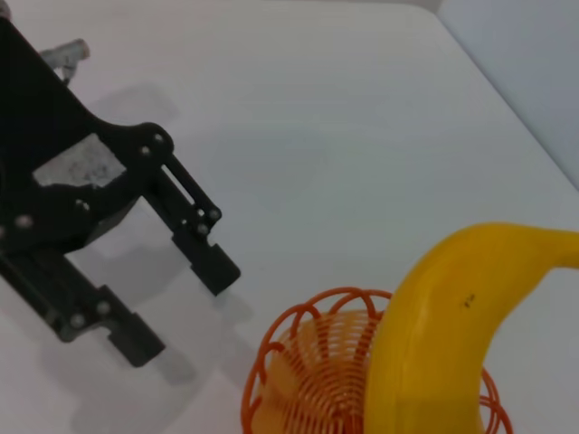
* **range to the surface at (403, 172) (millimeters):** 413
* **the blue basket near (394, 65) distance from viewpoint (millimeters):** not in this picture
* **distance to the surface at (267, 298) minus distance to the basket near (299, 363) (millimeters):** 46
